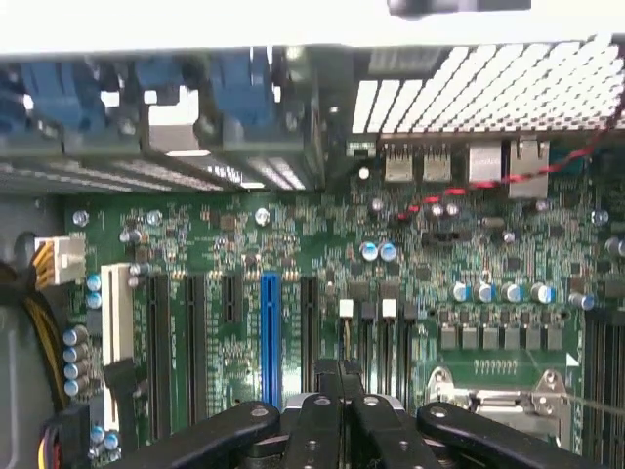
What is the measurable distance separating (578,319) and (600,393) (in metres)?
0.039

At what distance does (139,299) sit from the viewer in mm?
209

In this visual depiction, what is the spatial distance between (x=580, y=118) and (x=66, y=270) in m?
0.238

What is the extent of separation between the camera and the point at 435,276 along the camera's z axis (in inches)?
7.80

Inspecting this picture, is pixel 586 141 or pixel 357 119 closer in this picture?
pixel 357 119

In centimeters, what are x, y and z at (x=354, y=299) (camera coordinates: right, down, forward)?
(2.2, 3.0, 19.5)

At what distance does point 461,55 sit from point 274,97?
0.143 feet

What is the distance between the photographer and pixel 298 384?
0.204 meters

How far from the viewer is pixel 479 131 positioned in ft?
0.519

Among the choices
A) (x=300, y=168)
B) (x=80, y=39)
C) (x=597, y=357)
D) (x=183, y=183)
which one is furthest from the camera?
(x=597, y=357)

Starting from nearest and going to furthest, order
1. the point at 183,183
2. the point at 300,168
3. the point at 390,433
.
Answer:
1. the point at 390,433
2. the point at 300,168
3. the point at 183,183

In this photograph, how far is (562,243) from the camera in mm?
194

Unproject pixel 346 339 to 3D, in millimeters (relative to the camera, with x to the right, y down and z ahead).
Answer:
(18, 51, 196)

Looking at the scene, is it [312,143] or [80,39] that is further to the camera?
[312,143]

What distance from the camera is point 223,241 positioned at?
0.672 ft

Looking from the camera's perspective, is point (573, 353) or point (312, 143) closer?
point (312, 143)

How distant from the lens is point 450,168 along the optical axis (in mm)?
183

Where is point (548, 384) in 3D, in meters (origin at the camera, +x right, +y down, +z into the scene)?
(0.122, 0.074, 0.195)

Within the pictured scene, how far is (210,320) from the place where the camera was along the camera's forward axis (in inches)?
8.14

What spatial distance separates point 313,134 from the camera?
3.92 inches

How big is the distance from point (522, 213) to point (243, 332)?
0.517 ft

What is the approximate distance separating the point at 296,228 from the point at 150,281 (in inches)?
3.17

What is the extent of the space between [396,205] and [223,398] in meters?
0.139
